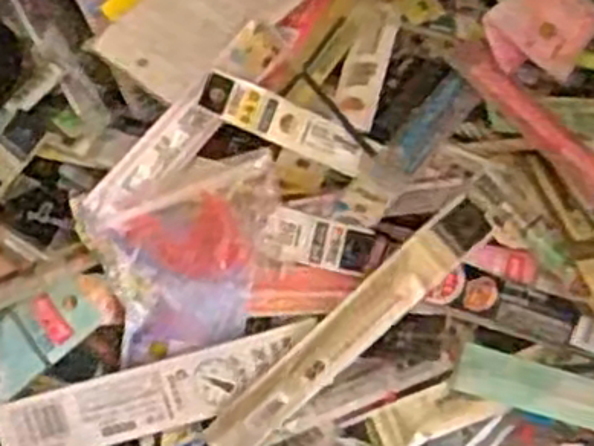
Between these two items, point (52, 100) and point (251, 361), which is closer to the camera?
point (251, 361)

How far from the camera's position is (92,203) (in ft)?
1.600

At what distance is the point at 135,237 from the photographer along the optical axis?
490 mm

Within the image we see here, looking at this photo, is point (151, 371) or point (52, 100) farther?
point (52, 100)

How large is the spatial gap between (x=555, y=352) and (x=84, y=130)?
28.2 cm

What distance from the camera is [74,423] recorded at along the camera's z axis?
505 millimetres

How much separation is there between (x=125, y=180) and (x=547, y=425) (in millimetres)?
251

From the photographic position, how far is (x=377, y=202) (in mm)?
498

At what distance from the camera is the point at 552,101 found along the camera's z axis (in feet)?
1.843

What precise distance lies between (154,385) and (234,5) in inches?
8.24

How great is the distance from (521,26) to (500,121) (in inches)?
2.10

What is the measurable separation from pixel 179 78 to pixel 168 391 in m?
0.160

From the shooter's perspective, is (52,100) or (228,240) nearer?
(228,240)

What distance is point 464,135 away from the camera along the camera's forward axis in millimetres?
544

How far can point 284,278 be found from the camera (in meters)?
0.501

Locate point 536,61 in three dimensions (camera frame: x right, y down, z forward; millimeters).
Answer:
(132, -88, 559)

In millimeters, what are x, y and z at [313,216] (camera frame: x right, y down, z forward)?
(8, -3, 491)

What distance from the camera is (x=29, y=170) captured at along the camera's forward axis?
56.4 centimetres

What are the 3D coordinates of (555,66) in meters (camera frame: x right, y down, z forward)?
(0.142, -0.086, 0.560)

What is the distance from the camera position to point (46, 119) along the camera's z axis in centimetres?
57.0

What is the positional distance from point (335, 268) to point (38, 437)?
6.79 inches
